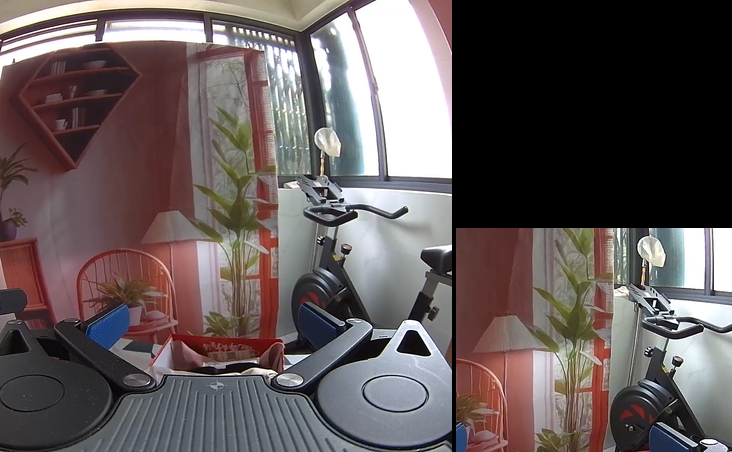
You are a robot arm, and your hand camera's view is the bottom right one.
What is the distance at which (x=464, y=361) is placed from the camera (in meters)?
0.853

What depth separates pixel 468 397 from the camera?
88.0 cm

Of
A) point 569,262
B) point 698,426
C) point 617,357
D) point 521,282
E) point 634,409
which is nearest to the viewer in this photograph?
point 521,282

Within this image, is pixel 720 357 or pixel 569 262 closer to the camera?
pixel 569 262

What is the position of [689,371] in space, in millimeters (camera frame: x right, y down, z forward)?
(554, 173, 1558)

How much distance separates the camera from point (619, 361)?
1752mm

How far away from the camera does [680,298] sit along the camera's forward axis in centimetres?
168.4

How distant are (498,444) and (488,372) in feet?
0.949

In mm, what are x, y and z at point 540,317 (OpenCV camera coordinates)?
(-193, -83, 1011)

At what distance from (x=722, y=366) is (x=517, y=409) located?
3.451ft

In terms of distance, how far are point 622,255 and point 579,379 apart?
115.8 cm

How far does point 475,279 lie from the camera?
837mm

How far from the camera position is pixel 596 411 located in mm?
1250

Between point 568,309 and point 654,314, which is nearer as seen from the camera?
point 568,309

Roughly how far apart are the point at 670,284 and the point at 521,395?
125.7 cm

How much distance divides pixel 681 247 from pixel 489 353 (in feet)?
4.583

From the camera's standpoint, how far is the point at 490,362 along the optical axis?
91.1 centimetres

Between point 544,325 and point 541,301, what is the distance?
89 mm

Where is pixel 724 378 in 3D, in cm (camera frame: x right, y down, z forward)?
(69.6, 19.0, 138.1)

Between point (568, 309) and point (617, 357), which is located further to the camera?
point (617, 357)

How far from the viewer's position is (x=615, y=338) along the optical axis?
1.713m

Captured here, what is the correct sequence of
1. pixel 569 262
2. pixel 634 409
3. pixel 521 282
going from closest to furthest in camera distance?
pixel 521 282
pixel 569 262
pixel 634 409

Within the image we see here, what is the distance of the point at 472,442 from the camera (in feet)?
2.960
